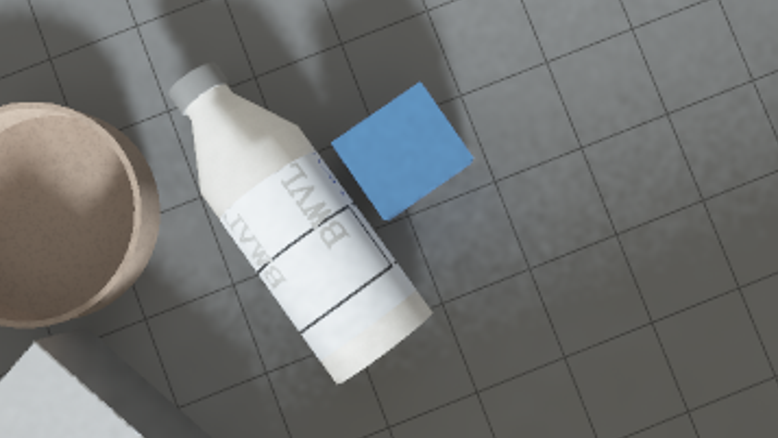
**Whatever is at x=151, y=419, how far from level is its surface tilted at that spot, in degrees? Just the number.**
90

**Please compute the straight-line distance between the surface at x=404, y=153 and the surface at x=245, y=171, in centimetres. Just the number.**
8.1

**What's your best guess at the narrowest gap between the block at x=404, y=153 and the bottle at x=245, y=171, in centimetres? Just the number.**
0.8

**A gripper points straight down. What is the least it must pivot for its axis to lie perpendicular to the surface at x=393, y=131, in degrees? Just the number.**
0

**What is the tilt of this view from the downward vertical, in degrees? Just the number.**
3

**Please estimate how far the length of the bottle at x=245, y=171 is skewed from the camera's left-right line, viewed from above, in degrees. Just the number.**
54

